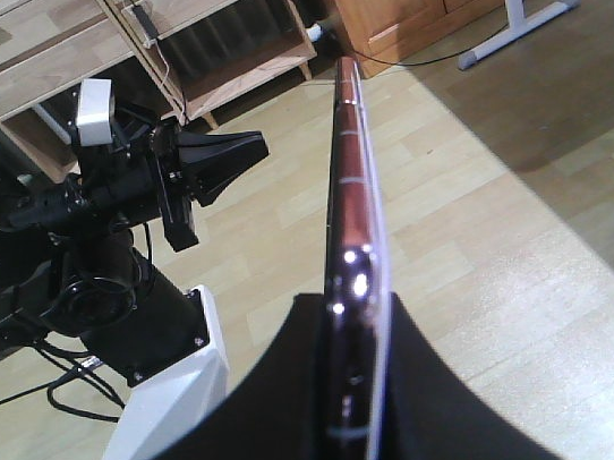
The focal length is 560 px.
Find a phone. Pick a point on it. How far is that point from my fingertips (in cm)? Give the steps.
Where the fingertips would meet: at (345, 333), depth ≈ 12.0 cm
Phone: at (357, 325), depth ≈ 8.9 cm
Forward = object depth - fingertip depth = 8.9 - 12.0 = -3.1 cm
Right of the fingertips ≈ 0.2 cm
Down from the fingertips ≈ -0.9 cm
Straight-line distance = √(forward² + right² + down²) = √((-3.1)² + 0.2² + (-0.9)²) = 3.2 cm
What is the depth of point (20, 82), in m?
2.014
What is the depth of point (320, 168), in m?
1.958
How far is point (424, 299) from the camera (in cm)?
143.9
